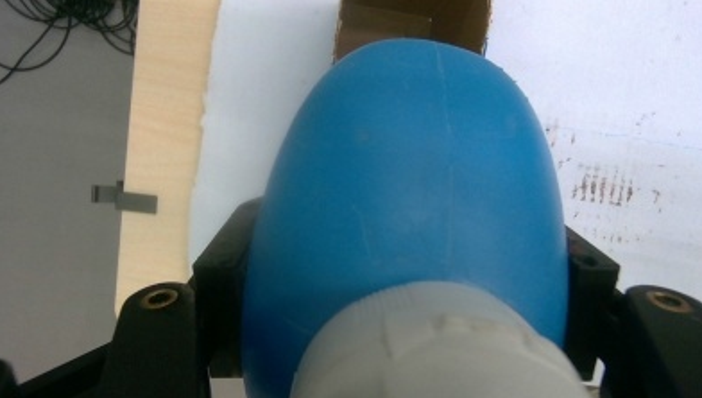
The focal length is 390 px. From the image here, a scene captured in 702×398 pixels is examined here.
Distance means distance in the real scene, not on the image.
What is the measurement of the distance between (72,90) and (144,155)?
0.882m

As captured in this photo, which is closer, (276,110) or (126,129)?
(276,110)

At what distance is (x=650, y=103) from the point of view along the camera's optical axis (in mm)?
437

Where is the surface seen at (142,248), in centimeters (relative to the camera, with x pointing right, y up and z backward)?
(-24.1, -5.7, -44.5)

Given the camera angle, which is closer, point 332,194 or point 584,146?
point 332,194

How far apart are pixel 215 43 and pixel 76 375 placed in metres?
0.407

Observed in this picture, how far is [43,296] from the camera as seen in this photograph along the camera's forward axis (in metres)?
1.140

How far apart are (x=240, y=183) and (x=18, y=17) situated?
1091 mm

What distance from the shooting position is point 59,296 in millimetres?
1142

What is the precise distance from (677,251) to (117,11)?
1315 millimetres

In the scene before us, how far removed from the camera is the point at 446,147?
0.072 metres

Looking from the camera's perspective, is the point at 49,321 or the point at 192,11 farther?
the point at 49,321

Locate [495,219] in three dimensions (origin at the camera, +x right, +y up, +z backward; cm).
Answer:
(2.6, -0.4, -7.0)

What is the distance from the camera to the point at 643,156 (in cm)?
44.4

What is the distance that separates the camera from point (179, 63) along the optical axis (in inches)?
16.46

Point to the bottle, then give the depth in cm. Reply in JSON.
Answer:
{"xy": [410, 216], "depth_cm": 6.9}

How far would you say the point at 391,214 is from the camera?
0.069 meters

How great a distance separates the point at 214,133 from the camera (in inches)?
16.58
